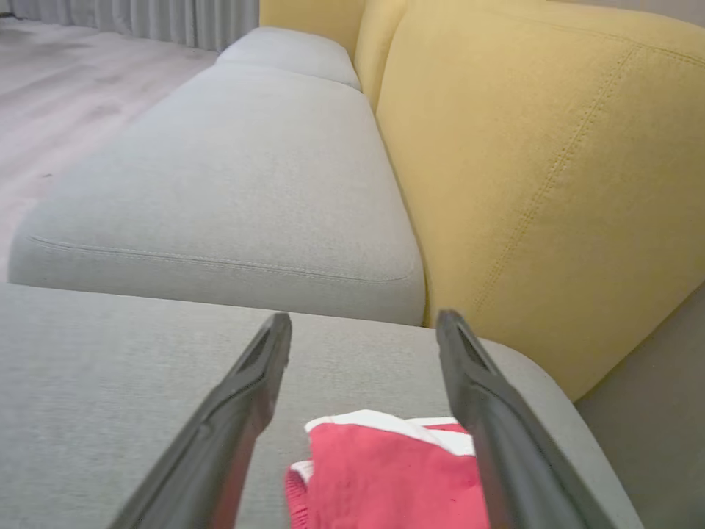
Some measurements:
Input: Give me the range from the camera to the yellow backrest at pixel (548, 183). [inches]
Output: 14.7 inches
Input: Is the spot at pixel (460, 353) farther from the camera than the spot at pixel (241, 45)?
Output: no
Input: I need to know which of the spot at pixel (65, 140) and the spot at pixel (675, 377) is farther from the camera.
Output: the spot at pixel (65, 140)
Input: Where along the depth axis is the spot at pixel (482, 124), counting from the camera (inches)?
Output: 19.2 inches
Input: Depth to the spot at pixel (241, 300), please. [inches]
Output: 18.2 inches
